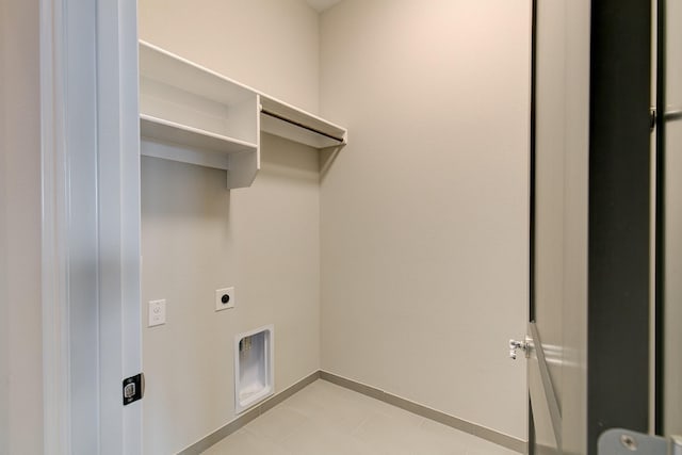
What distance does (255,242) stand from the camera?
195 cm

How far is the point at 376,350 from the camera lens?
2.14 meters

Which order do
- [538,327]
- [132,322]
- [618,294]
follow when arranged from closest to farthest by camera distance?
[618,294], [132,322], [538,327]

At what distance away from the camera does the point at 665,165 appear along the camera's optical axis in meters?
0.27

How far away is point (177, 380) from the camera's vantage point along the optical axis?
61.3 inches

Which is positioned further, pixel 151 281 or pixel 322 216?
pixel 322 216

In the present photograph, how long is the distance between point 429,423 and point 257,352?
1240 millimetres

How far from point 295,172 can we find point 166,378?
1.52 metres

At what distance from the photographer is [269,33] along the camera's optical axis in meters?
2.01

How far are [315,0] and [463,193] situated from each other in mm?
1876

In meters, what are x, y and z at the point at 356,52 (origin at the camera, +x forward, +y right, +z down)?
(2.21, 0.12, -1.33)

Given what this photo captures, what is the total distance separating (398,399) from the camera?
6.66 ft

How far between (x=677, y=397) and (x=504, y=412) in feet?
5.89

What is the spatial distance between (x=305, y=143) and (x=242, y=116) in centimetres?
66

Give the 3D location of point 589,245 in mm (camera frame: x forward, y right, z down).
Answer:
(298, 256, 19)

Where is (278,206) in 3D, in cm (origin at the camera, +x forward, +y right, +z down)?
(211, -45, -16)

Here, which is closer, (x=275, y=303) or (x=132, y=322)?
(x=132, y=322)

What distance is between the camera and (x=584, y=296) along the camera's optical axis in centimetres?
31

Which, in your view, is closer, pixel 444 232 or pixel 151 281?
pixel 151 281

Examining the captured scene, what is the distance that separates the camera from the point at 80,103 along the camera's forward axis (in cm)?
56

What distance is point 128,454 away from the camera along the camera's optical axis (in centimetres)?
62

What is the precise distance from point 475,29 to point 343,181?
4.16 feet

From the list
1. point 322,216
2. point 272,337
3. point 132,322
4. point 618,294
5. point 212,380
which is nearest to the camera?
point 618,294
